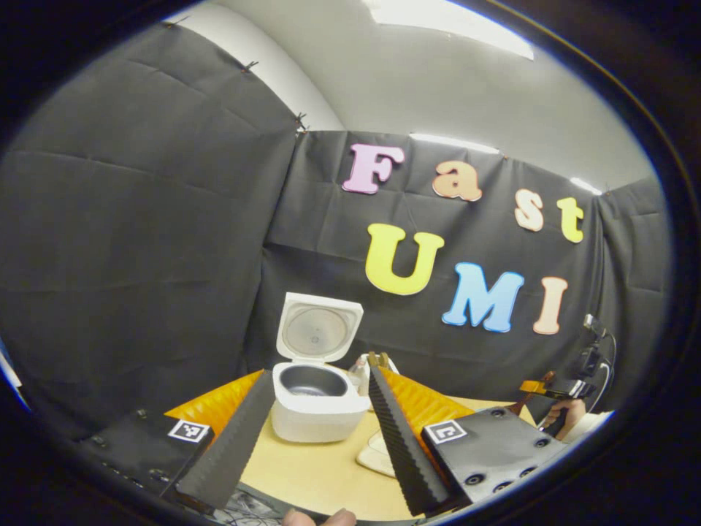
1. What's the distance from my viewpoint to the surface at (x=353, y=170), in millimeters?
1198 millimeters.
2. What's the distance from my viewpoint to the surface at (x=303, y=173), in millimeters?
1268 millimeters.
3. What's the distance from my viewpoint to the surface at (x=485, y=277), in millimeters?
938 millimeters.
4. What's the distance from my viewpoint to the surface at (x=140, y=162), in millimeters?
447 millimeters.
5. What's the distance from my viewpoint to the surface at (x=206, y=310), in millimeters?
865 millimeters.
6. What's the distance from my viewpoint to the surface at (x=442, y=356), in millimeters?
980 millimeters.
